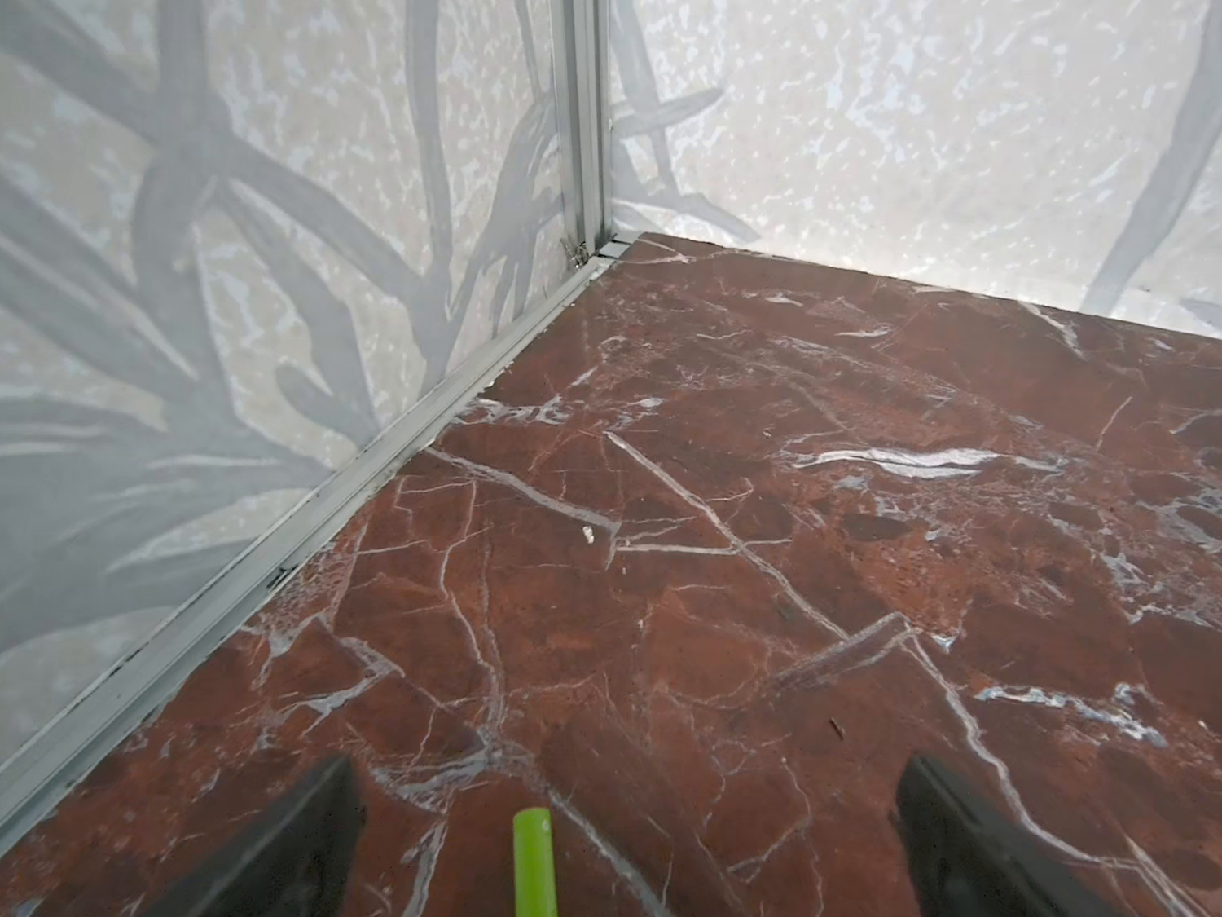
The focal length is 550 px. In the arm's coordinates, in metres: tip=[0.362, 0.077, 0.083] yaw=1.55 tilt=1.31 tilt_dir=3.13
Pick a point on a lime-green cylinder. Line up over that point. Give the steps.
Lime-green cylinder: at (535, 884)
Spot straight below the gripper: (626, 911)
Gap right in the picture: about -0.024 m
Gap up in the picture: about 0.004 m
Picture right, in the arm's axes = (cos(yaw), sin(yaw)) = (cos(1.55), sin(1.55)) = (0.021, 1.000)
Picture up, in the arm's axes = (-sin(yaw), cos(yaw)) = (-1.000, 0.021)
Move = gap right * picture right + gap up * picture up = -0.024 * (0.021, 1.000) + 0.004 * (-1.000, 0.021) = (-0.005, -0.024) m
New position = tip + move = (0.362, 0.077) + (-0.005, -0.024) = (0.357, 0.053) m
Length of the move = sqrt((-0.005)^2 + (-0.024)^2) = 0.025 m
Lined up to begin with (within 0.02 m)? 0.025 >= 0.02, so no
